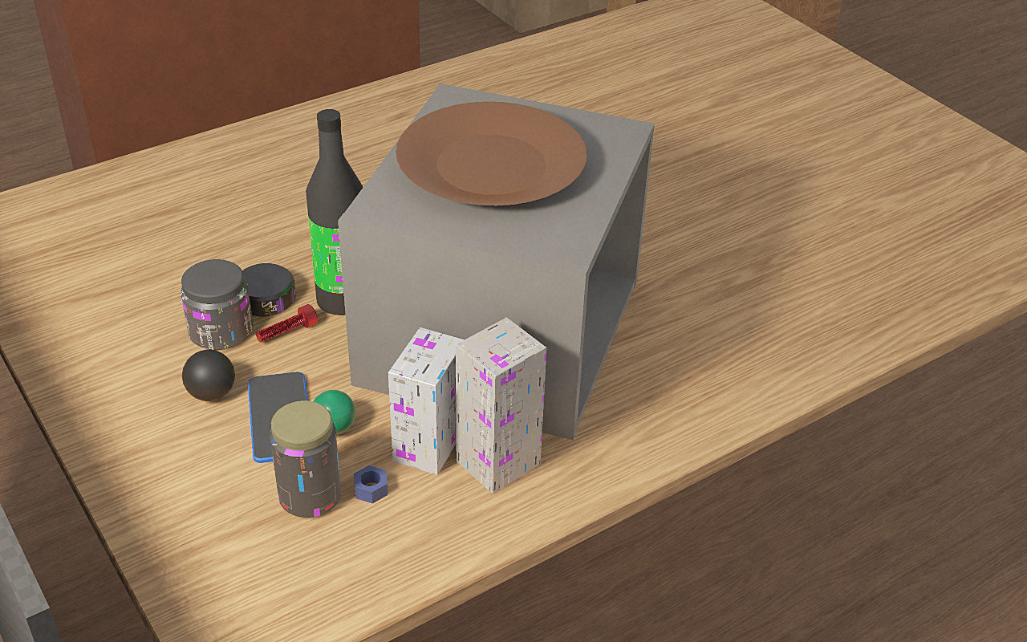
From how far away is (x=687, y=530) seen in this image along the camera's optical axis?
8.473 ft

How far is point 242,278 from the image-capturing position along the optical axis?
5.570 feet

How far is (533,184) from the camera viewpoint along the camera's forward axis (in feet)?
5.156

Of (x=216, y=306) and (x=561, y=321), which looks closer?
(x=561, y=321)

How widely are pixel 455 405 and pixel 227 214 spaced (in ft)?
2.011

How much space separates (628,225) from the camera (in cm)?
178.9

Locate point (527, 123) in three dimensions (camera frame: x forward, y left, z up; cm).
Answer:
(166.1, -1.8, 25.6)

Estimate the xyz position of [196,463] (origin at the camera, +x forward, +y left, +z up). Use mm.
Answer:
(1569, 390, -175)

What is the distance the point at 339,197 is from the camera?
167.0cm

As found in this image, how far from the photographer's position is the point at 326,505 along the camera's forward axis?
1.499 m

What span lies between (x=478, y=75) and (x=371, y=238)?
88.1 cm

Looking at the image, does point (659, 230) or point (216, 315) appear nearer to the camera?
point (216, 315)

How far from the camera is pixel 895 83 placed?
7.638 feet

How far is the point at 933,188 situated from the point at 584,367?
75.0cm

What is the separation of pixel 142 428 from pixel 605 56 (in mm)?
1181

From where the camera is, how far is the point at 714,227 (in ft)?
6.474

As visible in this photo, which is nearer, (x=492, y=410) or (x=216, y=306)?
(x=492, y=410)
